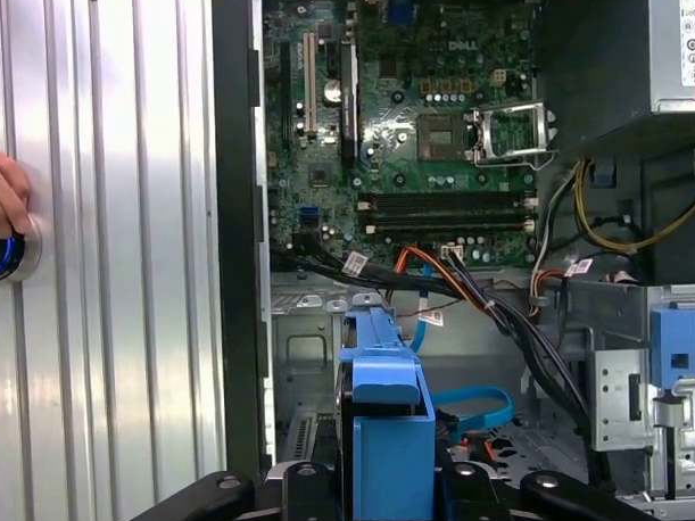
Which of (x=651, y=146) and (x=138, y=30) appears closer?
(x=651, y=146)

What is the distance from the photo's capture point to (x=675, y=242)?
375 mm

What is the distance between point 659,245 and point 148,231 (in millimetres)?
462

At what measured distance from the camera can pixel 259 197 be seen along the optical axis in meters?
0.252

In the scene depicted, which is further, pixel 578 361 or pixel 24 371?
pixel 24 371

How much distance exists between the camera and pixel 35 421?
1.361 ft

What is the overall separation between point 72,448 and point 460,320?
38.5cm

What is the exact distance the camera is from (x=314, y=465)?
0.381ft

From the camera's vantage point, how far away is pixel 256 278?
0.250m

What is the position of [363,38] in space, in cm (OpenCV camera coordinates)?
(1.4, -20.1, 40.9)

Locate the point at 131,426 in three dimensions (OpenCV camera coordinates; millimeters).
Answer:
(-203, 155, 419)

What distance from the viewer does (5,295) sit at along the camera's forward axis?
16.28 inches

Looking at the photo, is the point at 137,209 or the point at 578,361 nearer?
the point at 578,361

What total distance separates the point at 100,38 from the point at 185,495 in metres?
0.455

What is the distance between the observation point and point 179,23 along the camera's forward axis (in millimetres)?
422

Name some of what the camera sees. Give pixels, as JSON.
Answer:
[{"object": "blue cable", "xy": [502, 416]}]

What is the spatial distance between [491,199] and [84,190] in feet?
1.229

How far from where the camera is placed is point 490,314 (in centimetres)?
35.4
